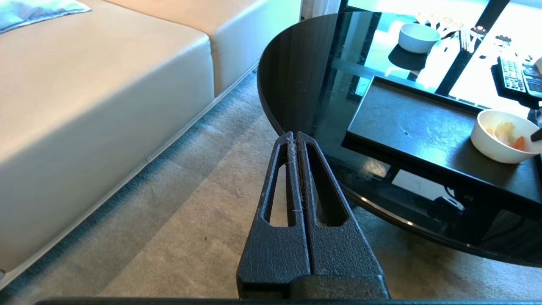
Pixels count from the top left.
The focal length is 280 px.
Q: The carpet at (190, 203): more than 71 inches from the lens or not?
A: Nope.
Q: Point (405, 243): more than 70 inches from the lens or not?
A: Nope.
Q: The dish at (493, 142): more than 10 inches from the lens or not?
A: Yep.
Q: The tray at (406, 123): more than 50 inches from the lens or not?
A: Nope.
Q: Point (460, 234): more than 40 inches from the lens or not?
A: Nope.
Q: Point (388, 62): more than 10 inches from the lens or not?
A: Yep.
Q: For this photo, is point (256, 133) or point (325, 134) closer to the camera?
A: Point (325, 134).
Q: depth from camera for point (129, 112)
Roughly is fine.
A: 28 inches.
